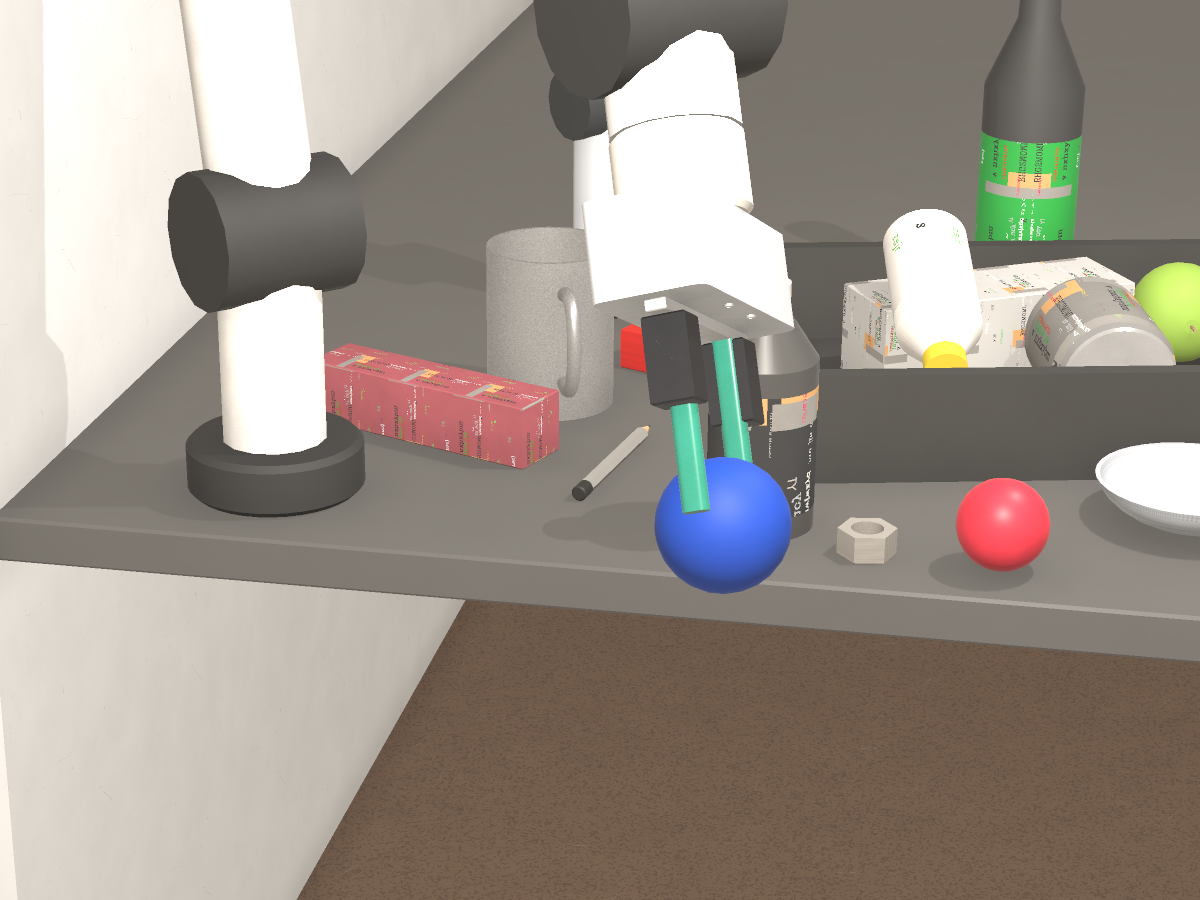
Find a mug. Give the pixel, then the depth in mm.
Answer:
(548, 318), 1778 mm

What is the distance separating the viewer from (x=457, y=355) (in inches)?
76.13

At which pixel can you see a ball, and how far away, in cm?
(1002, 524), 153.8 cm

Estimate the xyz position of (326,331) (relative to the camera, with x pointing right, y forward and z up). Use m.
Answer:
(-0.210, 1.983, 0.091)

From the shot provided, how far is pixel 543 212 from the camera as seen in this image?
229.5cm

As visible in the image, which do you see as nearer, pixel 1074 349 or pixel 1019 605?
pixel 1019 605

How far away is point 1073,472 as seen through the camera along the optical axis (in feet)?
5.605

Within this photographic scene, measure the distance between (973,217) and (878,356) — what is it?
0.495 m

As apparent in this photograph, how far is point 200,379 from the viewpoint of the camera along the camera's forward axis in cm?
188.0

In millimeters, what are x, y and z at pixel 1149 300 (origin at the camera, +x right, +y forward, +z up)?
(402, 1893, 109)

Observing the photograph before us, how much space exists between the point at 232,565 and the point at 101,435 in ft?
0.685

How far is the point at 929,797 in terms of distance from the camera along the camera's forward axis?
8.514 ft

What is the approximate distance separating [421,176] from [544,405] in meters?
0.725

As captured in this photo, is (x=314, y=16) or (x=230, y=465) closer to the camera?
(x=230, y=465)

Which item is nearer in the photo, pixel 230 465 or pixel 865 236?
pixel 230 465

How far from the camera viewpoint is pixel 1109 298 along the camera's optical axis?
1783mm

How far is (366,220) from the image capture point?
7.436 ft

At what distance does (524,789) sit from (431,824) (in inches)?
4.52

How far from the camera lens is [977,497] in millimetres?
1551
